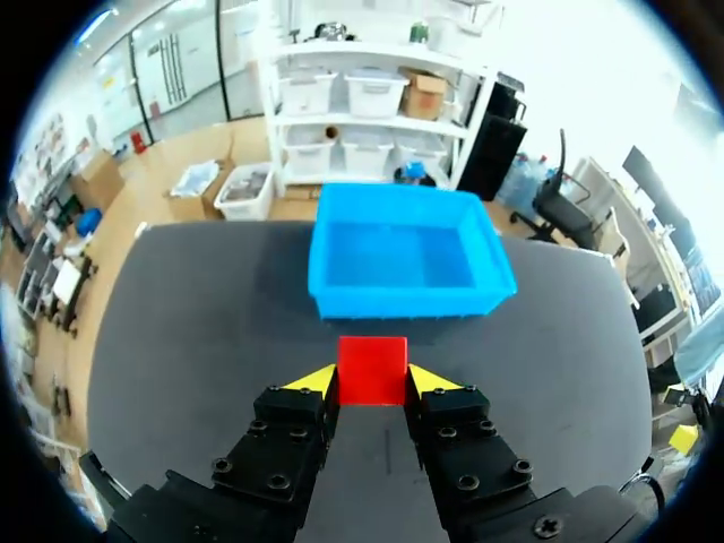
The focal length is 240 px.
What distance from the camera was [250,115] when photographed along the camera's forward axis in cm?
234.3

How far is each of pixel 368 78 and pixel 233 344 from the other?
1164 mm

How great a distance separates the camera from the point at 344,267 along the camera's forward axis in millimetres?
314

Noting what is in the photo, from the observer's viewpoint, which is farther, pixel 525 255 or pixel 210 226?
pixel 525 255

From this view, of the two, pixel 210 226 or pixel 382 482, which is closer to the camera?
pixel 382 482

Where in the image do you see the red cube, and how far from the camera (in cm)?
[372, 369], 11.0 cm

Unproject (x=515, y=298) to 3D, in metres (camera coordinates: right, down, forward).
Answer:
(0.221, 0.033, 0.322)

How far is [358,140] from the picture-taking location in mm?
1246

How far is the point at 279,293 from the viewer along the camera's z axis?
0.287 m

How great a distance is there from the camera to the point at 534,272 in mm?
356

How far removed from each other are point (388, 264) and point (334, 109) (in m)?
1.157

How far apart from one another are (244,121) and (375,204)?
310.1 centimetres

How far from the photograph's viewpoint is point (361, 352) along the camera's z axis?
112mm

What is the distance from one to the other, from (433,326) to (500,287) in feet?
0.310

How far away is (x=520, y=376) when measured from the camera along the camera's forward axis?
0.833 ft

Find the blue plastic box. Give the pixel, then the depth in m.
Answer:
(411, 298), 0.234 m

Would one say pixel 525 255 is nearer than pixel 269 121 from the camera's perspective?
Yes

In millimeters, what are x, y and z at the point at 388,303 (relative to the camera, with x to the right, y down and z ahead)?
(17, 28, 247)

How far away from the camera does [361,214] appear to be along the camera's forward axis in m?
0.343
